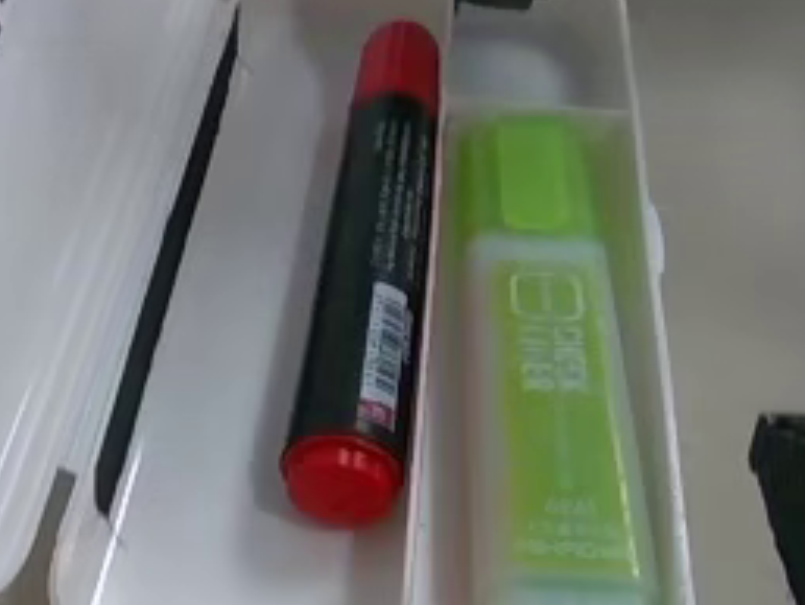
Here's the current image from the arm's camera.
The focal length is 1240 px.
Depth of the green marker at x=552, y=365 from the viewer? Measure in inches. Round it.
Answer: 8 inches
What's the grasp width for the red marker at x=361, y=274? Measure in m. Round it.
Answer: 0.02 metres
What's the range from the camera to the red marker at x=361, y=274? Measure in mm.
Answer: 206 millimetres
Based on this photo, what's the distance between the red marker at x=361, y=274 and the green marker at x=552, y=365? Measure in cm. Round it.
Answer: 3 centimetres
